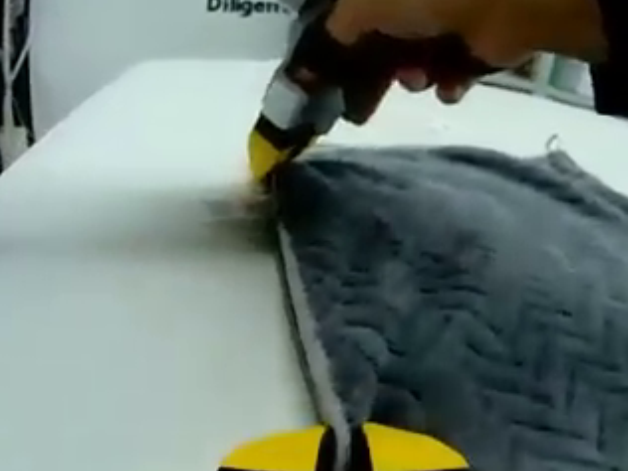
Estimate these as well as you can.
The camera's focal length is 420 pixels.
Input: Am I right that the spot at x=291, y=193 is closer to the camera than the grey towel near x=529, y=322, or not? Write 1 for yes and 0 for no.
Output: 0
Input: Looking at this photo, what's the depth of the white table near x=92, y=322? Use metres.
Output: Approx. 0.158 metres
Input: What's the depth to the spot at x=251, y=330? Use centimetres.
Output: Approx. 16.8 centimetres
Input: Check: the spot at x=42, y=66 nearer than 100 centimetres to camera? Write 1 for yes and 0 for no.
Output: 0
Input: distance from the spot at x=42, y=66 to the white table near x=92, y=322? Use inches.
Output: Approx. 116.2 inches
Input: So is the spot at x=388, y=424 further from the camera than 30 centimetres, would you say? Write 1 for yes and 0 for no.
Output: 0
